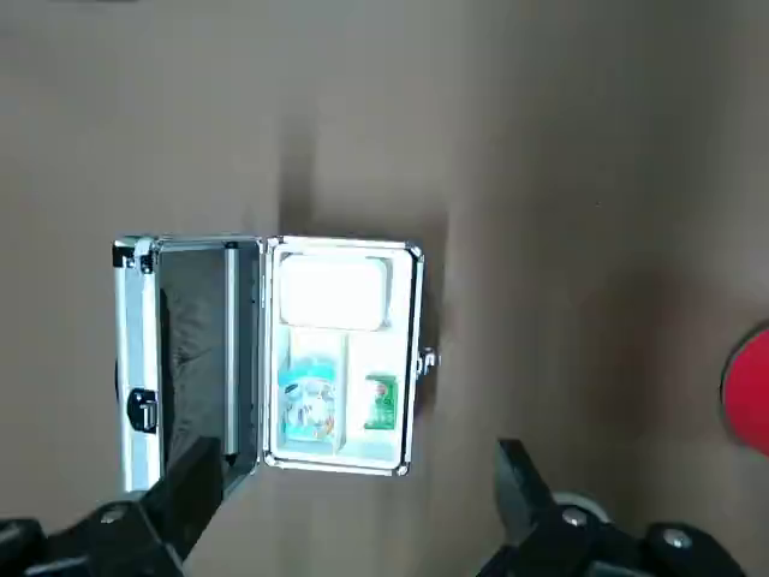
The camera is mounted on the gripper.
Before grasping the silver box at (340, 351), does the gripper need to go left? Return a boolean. true
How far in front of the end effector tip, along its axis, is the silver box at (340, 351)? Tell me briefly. Looks like 13.8 inches.
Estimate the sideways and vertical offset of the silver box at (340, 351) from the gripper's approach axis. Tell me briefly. Go 1.9 inches to the left and 2.2 inches down.
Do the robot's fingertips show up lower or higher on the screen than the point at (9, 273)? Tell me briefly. The robot's fingertips are lower in the image.
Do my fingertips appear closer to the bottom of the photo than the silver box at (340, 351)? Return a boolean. True.
